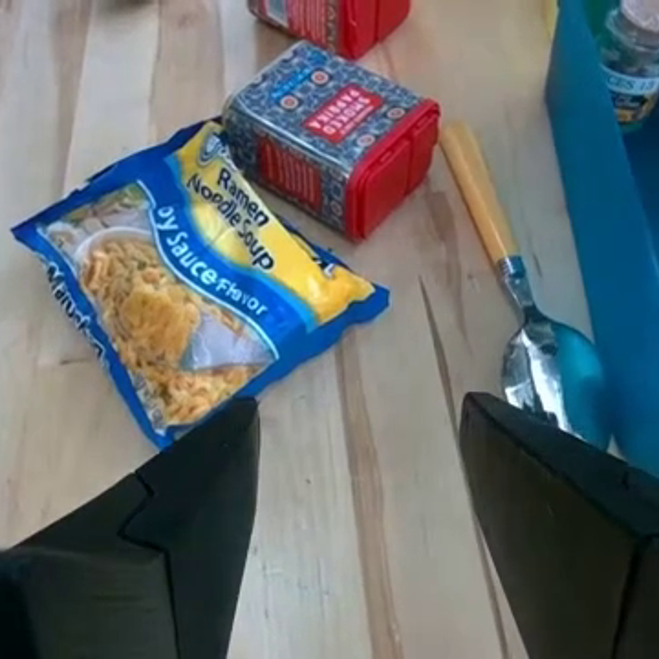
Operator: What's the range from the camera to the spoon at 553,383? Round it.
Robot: 24 cm.
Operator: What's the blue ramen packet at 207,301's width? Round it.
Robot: 9 cm.
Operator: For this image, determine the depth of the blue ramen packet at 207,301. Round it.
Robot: 24 cm.
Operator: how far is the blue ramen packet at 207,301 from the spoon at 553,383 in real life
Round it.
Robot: 14 cm.
